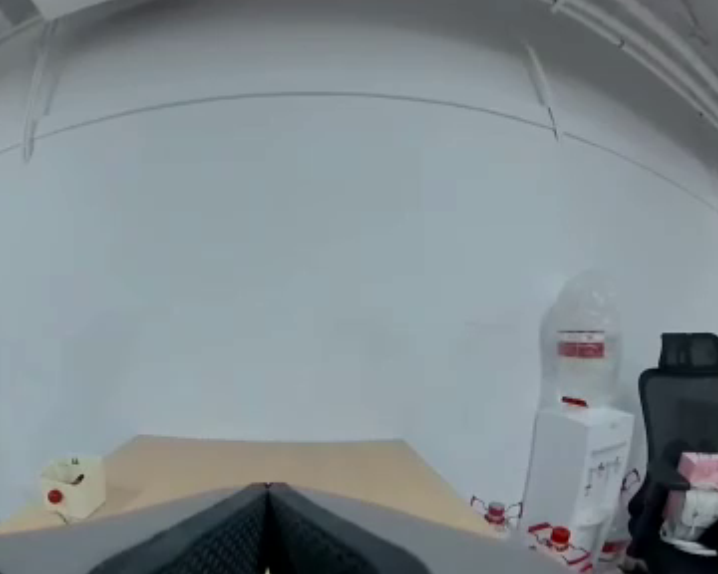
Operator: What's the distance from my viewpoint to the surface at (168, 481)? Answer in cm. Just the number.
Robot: 56.6
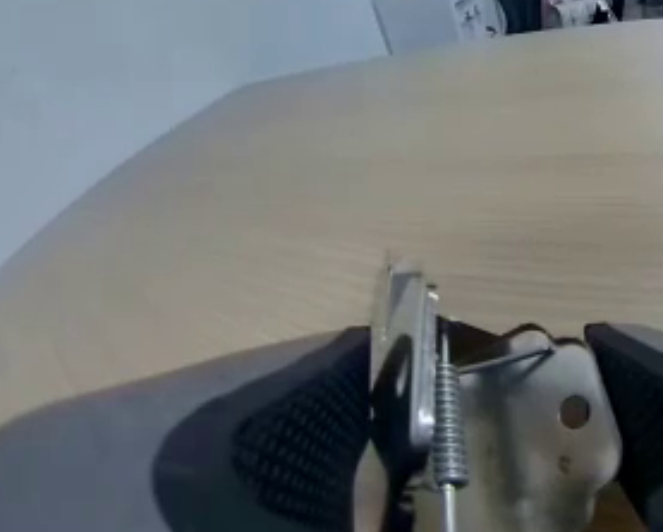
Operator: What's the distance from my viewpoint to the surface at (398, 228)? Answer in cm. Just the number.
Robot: 20.3
